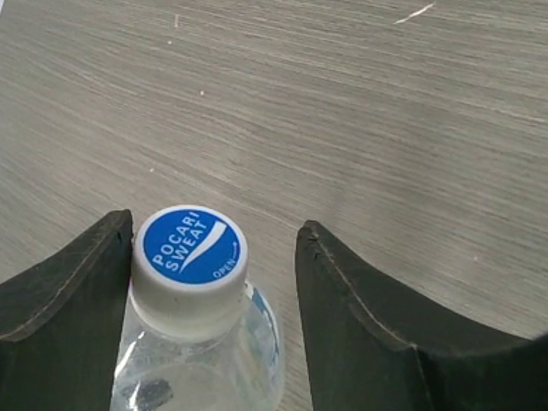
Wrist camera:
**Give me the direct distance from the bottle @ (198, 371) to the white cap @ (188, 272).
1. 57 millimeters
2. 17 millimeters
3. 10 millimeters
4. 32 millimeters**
4

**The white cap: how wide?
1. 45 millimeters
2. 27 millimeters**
2

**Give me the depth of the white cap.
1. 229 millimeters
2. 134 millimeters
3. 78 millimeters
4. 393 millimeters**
2

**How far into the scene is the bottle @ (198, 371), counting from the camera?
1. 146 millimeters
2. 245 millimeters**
1

